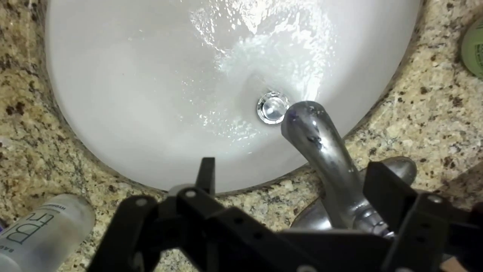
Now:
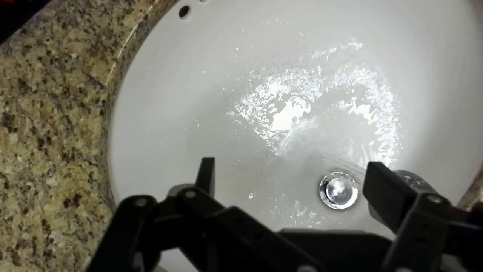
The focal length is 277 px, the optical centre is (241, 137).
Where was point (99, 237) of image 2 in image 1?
[50, 144]
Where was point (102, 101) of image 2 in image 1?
[33, 4]
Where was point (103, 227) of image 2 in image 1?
[51, 134]
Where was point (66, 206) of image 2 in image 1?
[10, 113]
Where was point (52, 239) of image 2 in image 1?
[1, 143]
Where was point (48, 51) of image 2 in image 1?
out of view
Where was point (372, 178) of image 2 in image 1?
on the gripper
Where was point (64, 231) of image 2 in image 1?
[11, 136]
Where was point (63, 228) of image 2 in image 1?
[10, 133]
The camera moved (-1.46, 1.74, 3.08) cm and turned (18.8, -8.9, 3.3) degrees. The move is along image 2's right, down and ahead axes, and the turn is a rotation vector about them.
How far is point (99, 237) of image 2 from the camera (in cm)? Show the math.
In image 1: (50, 144)
Lens distortion: small
Without the rotation = (50, 144) rotated by (-18.8, 8.9, -3.3) degrees = (101, 244)
Shift in y = 244 − 237 = 7 px, too small to triangulate
Depth ≈ 27.2 cm
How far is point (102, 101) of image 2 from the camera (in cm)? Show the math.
In image 1: (33, 4)
Lens distortion: small
Without the rotation = (33, 4) rotated by (-18.8, 8.9, -3.3) degrees = (104, 119)
Shift in y = 119 − 101 = 18 px
Pixels from centre = 119 − 137 = -18 px
Depth = (focal length × move down − pixels from centre × move ahead) ÷ shift = (277 × 1.74 − (-18) × 3.08) ÷ 18 = (481.98 − (-55.44)) ÷ 18 = 537.42 ÷ 18 = 29.9 cm
